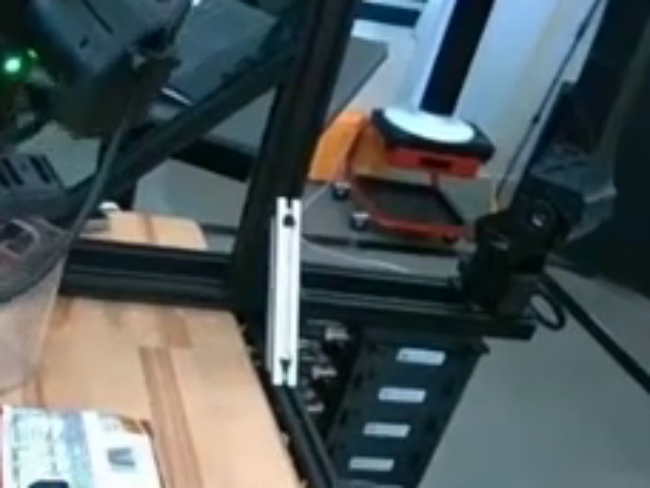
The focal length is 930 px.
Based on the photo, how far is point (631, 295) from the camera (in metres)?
3.386

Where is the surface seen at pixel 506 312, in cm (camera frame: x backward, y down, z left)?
(-91.5, 6.6, -16.1)

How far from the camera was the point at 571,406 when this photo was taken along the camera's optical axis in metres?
2.648

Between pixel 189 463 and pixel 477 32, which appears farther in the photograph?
pixel 477 32

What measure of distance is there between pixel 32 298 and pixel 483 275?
0.453 m

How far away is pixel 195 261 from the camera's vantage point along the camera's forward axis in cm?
85.3

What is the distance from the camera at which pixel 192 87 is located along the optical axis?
42.69 inches

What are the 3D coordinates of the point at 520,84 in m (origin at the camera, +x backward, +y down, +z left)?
(-3.609, -0.553, -0.657)

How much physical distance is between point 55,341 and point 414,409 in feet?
1.230

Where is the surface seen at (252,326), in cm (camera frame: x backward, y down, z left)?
(-80.1, 7.1, 6.4)

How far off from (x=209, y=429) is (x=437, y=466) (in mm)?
1616

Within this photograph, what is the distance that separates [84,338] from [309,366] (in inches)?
9.82

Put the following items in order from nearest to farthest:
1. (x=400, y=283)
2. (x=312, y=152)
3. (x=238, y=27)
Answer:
(x=312, y=152) < (x=400, y=283) < (x=238, y=27)

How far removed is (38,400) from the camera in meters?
0.629

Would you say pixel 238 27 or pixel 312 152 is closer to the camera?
pixel 312 152

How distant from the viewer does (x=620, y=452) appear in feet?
8.209

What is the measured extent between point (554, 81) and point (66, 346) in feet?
10.359

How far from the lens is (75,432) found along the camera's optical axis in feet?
1.817

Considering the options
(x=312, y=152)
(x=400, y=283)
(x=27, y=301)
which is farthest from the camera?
(x=400, y=283)

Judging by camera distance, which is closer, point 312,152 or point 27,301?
point 27,301

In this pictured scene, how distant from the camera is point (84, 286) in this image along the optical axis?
2.531 feet

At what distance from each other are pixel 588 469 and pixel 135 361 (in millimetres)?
1900

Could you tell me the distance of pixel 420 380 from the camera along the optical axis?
2.979 ft
